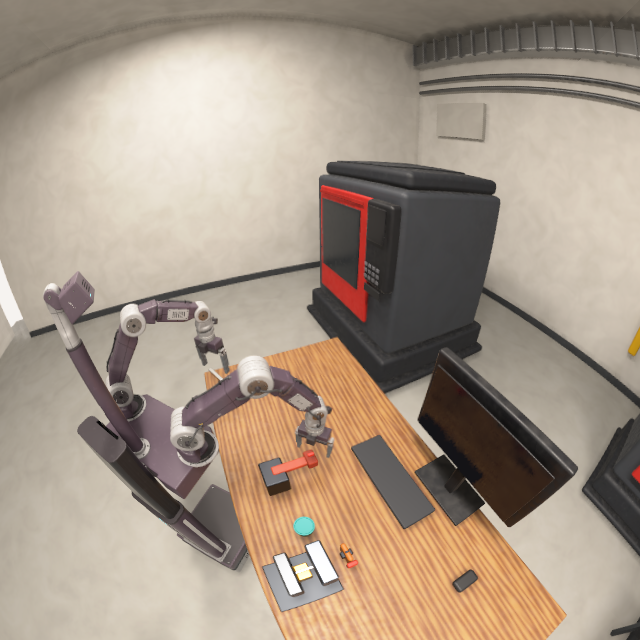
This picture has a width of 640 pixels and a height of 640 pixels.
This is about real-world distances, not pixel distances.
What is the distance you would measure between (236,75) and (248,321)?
351.1cm

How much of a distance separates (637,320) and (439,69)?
483.0 centimetres

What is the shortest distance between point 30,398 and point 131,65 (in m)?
4.489

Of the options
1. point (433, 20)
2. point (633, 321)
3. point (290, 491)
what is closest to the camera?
point (290, 491)

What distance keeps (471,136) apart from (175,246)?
4.829m

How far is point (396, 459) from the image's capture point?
1.169m

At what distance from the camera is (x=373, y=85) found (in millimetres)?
3719

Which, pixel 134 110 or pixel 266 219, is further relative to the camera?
pixel 266 219

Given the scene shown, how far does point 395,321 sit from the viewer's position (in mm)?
2296

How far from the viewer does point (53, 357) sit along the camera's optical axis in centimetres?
287.5

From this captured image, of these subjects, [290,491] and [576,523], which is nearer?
[290,491]

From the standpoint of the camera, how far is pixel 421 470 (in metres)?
1.116

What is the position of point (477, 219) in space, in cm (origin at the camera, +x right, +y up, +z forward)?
(133.4, 85.1, 212.4)

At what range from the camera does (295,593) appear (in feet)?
2.048

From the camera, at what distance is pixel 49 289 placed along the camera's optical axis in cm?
45.4

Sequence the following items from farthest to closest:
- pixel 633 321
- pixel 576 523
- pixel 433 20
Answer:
1. pixel 433 20
2. pixel 633 321
3. pixel 576 523

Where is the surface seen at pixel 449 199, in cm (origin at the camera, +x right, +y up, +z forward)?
(96.5, 89.8, 190.1)

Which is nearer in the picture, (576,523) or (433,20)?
(576,523)

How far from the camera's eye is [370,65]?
3494 millimetres

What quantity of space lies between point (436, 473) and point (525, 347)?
285.0cm

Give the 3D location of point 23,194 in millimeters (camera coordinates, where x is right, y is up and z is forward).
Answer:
(-4288, 1815, 2350)

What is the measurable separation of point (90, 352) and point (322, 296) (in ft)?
10.405

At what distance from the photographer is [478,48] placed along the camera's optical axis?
2415 millimetres
